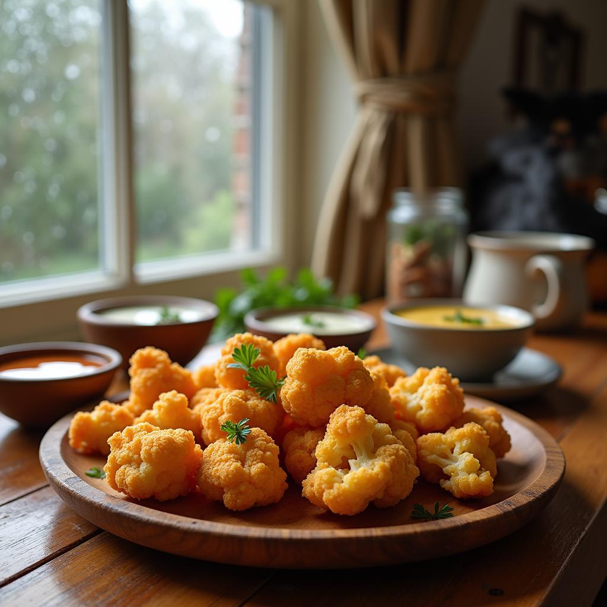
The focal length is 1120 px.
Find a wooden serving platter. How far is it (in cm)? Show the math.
Pixel: (306, 520)
Opposite edges: (61, 498), (553, 495)
Size in the image = √((553 - 61)² + (498 - 495)²) = 492 px
True size ≈ 28.5 cm
Depth = focal length · true size / size in the image = 1120 · 28.5 / 492 = 64.9 cm
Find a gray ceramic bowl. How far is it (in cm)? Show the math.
Pixel: (458, 341)
Opposite edges: (387, 334), (524, 345)
Size in the image = √((524 - 387)² + (345 - 334)²) = 137 px
True size ≈ 11.0 cm
Depth = focal length · true size / size in the image = 1120 · 11.0 / 137 = 89.9 cm
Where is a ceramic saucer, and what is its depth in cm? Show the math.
Pixel: (506, 379)
Opposite edges: (373, 353), (557, 380)
Size in the image = √((557 - 373)² + (380 - 353)²) = 186 px
True size ≈ 15.7 cm
Depth = focal length · true size / size in the image = 1120 · 15.7 / 186 = 94.5 cm
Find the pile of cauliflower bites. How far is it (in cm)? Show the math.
Pixel: (291, 427)
Opposite edges: (72, 424), (506, 433)
Size in the image = √((506 - 72)² + (433 - 424)²) = 434 px
True size ≈ 26.7 cm
Depth = focal length · true size / size in the image = 1120 · 26.7 / 434 = 68.9 cm
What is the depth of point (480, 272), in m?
1.19
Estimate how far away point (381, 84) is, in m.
1.39
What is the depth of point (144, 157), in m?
1.28
